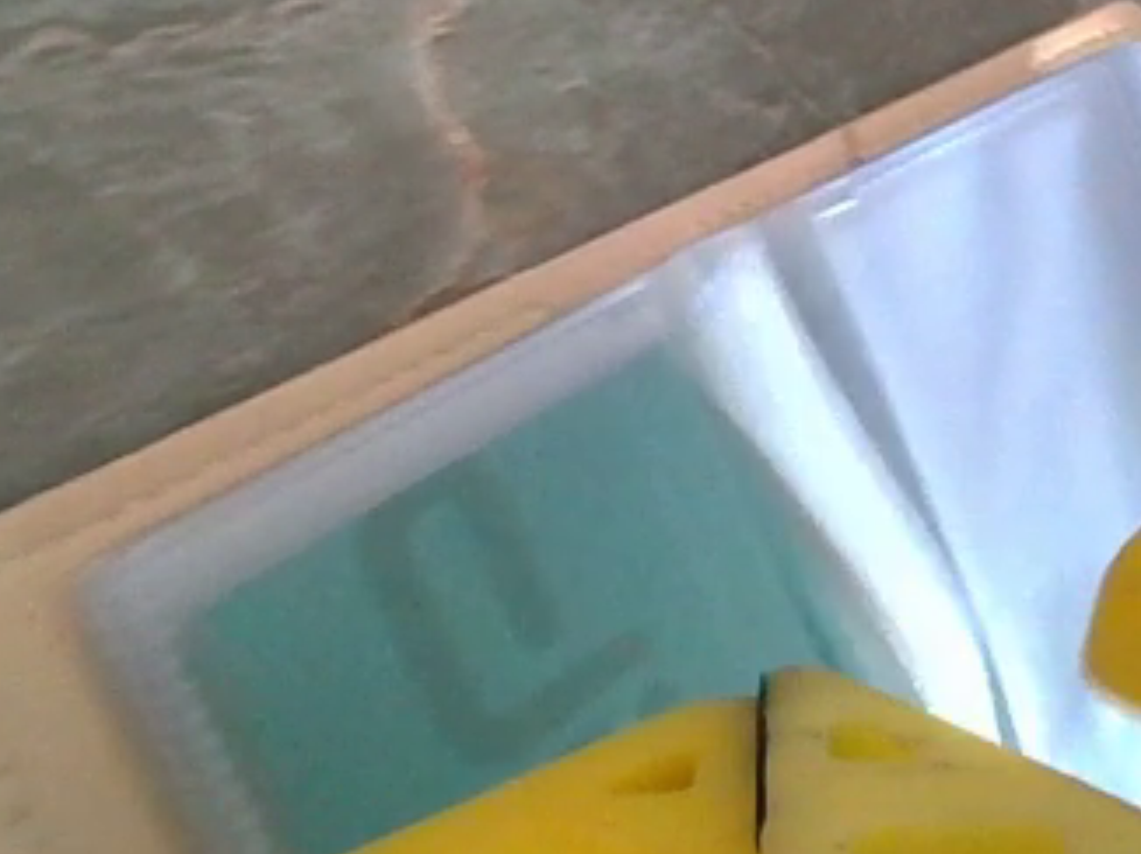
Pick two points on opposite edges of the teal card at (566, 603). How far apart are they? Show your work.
Real size: about 5.7 cm
Opposite edges: (239, 767), (784, 495)
Apparent size = sqrt((784 - 239)^2 + (767 - 495)^2) = 609 px
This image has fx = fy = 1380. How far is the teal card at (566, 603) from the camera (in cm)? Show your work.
Distance from the camera = focal length * real size / apparent size = 1380 * 5.7 / 609 = 12.9 cm
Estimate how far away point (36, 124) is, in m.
0.109
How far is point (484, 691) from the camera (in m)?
0.121
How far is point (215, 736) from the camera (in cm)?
10.8
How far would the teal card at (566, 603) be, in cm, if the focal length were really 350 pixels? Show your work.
Distance from the camera = focal length * real size / apparent size = 350 * 5.7 / 609 = 3.3 cm
